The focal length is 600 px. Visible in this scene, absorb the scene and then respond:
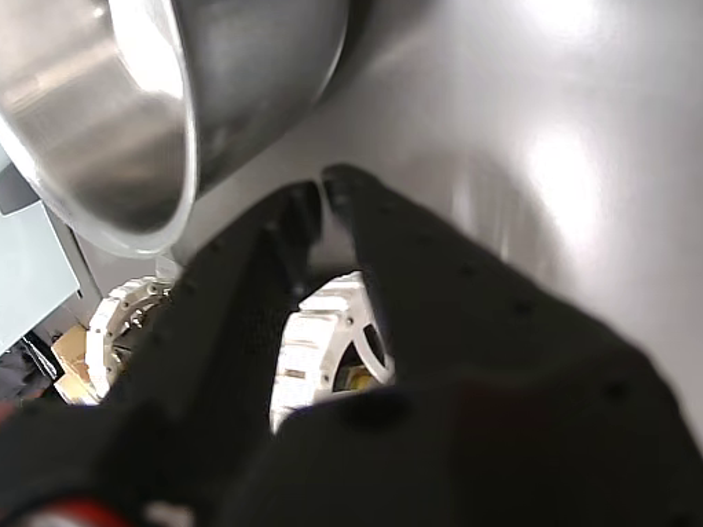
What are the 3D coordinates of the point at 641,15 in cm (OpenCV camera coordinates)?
(9.2, -7.8, 15.6)

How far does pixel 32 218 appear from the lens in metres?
0.53

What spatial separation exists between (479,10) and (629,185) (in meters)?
0.08

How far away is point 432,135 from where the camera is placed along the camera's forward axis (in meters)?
0.24

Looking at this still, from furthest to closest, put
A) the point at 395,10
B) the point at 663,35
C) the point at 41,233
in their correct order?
the point at 41,233
the point at 395,10
the point at 663,35

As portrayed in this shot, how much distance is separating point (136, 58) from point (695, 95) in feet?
0.90

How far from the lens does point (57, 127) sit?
0.28 metres

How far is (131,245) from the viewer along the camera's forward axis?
234 mm

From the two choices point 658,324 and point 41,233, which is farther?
point 41,233

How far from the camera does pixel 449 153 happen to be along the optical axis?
240mm

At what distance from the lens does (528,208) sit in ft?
0.76

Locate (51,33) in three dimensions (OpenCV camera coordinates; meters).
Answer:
(-0.168, -0.127, 0.275)

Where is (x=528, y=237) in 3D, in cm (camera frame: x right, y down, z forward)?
(7.4, -1.1, 24.0)

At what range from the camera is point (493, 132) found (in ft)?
0.72

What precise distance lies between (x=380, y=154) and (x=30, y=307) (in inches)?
18.84

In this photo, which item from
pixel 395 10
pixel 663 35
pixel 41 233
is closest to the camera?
pixel 663 35

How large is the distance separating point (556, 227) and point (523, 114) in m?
0.05

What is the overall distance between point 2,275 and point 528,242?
20.38 inches

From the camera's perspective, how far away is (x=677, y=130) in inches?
6.77

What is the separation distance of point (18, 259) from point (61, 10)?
0.35 meters

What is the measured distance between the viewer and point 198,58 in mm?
146

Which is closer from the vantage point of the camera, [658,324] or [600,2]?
[600,2]

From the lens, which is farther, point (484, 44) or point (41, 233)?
point (41, 233)
